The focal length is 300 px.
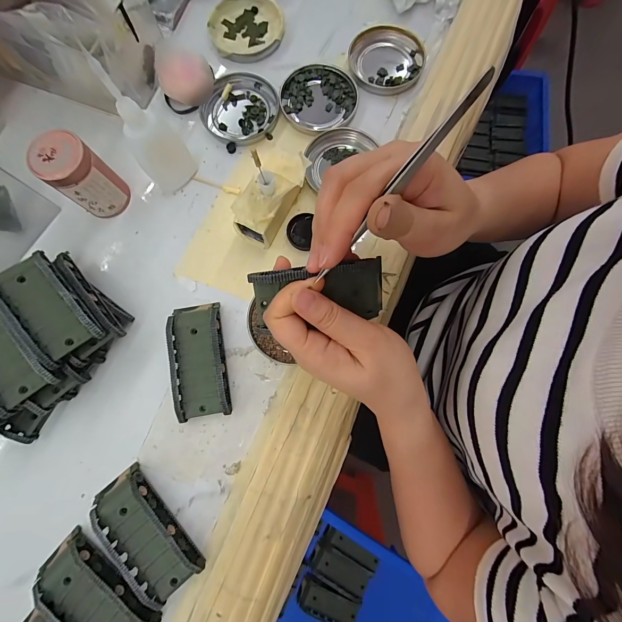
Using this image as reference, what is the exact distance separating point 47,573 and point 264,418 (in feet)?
0.66

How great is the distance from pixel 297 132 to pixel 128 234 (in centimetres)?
19.8

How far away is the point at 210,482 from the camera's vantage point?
254 mm

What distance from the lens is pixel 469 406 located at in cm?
22.0

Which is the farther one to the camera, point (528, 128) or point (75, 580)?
point (528, 128)

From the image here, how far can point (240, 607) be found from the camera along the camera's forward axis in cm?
23.0

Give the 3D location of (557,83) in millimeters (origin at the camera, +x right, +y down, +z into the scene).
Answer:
(1054, -974, 1288)

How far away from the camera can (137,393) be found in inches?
10.59

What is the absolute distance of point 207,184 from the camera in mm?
301

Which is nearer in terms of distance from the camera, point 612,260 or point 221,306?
point 612,260

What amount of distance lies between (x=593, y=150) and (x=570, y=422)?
0.944 ft

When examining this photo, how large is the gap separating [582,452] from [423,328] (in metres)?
0.24

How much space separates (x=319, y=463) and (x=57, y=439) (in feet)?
0.75

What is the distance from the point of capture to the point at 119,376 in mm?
272

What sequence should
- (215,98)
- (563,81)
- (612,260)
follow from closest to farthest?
(612,260) < (215,98) < (563,81)

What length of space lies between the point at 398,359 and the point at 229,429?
0.523 ft

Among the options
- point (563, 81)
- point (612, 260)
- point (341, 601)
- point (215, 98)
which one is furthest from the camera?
point (563, 81)

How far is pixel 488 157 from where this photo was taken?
0.87 m

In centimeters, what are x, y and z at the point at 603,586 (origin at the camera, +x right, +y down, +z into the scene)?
(13.1, 12.4, 13.6)

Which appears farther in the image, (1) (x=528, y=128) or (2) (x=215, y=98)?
(1) (x=528, y=128)

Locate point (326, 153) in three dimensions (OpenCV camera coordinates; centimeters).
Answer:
(1.5, -16.0, 30.6)

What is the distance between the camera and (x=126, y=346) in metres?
0.28

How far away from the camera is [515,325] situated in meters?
0.22
